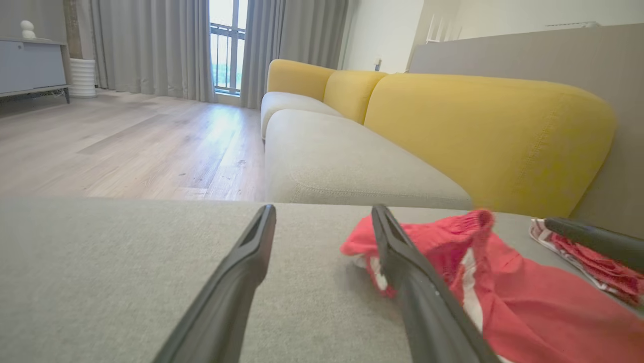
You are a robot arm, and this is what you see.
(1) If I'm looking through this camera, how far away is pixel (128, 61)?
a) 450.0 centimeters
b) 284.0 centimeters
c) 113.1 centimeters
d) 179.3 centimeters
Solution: b)
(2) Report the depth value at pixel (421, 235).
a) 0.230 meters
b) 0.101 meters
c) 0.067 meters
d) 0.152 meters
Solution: a)
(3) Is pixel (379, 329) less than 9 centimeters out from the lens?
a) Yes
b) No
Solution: b)
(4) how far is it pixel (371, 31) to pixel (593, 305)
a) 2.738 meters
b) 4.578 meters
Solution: a)
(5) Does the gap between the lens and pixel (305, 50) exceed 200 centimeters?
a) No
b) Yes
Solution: b)
